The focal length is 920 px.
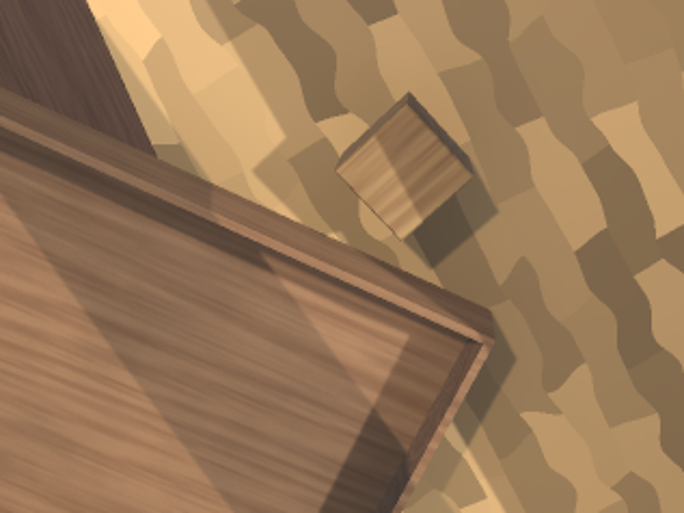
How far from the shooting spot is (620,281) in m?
0.389

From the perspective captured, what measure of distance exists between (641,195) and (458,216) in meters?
0.076

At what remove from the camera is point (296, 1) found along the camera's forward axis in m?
0.368

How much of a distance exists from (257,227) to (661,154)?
0.545ft

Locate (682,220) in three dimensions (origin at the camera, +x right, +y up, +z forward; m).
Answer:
(0.142, 0.015, 0.379)

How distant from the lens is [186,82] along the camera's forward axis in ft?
1.251

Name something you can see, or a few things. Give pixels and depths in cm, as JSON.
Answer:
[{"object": "tray", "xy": [29, 369], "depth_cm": 42.3}, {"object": "block", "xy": [404, 167], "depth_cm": 34.5}]

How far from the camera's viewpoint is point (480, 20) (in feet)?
1.191

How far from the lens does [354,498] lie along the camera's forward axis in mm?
428

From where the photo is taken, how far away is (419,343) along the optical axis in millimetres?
402

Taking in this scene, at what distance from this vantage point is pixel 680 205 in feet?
1.238

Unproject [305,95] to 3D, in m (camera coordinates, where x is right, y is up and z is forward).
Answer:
(-0.015, 0.065, 0.378)

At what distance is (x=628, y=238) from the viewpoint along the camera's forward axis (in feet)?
1.258
